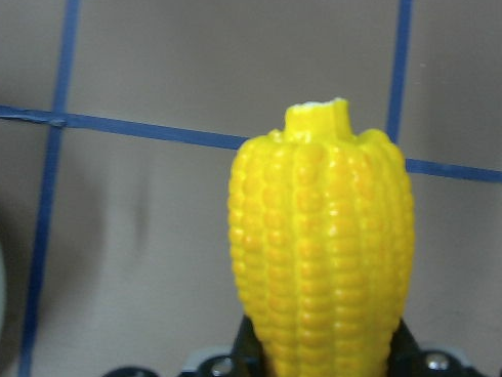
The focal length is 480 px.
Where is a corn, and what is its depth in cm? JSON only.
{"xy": [320, 199], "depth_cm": 11.8}
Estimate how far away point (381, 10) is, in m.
0.348
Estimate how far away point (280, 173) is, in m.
0.121
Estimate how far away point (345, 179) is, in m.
0.119
